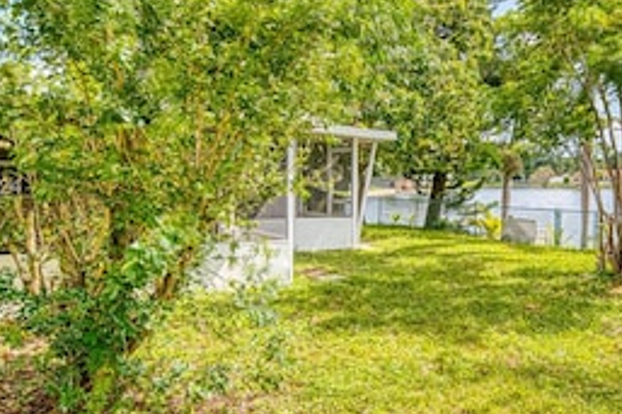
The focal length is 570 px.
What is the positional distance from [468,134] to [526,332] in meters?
9.31

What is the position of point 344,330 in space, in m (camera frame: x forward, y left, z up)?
(6.00, -0.44, -1.24)

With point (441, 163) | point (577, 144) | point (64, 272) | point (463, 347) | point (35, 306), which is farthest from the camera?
point (441, 163)

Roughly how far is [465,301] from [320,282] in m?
2.38

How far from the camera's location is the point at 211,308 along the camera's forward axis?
166 inches

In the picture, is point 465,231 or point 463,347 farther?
point 465,231

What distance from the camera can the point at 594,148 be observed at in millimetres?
7549

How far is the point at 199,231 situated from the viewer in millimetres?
3738

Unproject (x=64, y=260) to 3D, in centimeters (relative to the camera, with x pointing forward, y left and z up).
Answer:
(423, 139, -32)

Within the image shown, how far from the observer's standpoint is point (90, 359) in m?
3.55

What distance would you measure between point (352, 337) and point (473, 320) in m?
1.37

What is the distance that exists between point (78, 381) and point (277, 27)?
235cm

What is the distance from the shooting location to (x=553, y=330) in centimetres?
545

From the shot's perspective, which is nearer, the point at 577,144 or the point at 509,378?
the point at 509,378

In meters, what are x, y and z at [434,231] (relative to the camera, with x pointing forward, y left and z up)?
(15.78, -3.61, -0.67)

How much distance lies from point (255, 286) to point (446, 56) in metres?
12.2

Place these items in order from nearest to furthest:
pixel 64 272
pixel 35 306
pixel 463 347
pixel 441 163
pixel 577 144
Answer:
pixel 35 306
pixel 64 272
pixel 463 347
pixel 577 144
pixel 441 163

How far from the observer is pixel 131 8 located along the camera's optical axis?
10.6 ft

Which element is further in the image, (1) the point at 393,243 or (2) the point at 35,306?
(1) the point at 393,243

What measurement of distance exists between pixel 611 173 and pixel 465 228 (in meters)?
8.90

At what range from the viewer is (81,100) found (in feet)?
11.3

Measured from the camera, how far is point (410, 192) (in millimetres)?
18841

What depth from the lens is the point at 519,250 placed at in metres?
11.3
